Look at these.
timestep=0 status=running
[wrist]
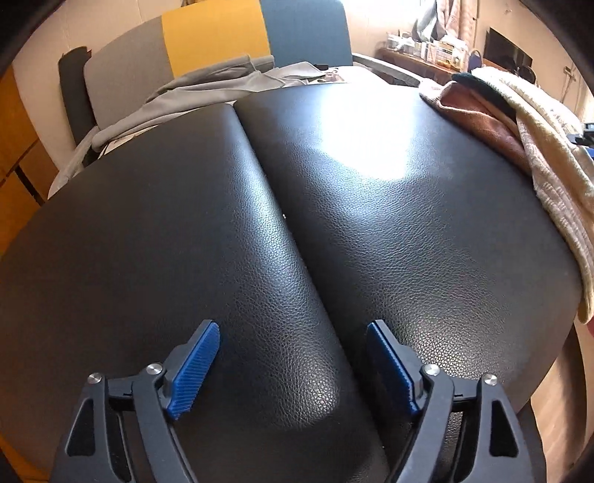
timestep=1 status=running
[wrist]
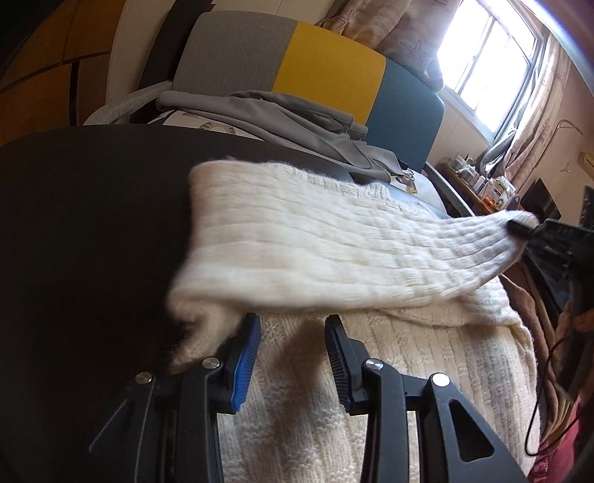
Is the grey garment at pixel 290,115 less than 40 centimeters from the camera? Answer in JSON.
{"value": false}
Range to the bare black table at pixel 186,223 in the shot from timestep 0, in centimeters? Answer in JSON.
{"value_cm": 18.6}
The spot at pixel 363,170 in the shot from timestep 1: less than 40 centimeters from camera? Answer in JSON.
{"value": false}
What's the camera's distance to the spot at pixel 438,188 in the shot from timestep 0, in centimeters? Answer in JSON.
{"value_cm": 19.2}
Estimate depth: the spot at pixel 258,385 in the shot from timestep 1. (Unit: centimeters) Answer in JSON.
{"value_cm": 10.4}
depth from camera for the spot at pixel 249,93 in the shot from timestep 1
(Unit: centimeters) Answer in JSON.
{"value_cm": 61.1}
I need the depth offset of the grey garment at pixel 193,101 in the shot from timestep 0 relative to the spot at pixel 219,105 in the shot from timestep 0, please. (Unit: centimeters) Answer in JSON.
{"value_cm": 19.3}
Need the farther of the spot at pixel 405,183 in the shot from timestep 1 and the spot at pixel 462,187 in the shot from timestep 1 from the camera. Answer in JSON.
{"value": "spot at pixel 462,187 in the shot from timestep 1"}
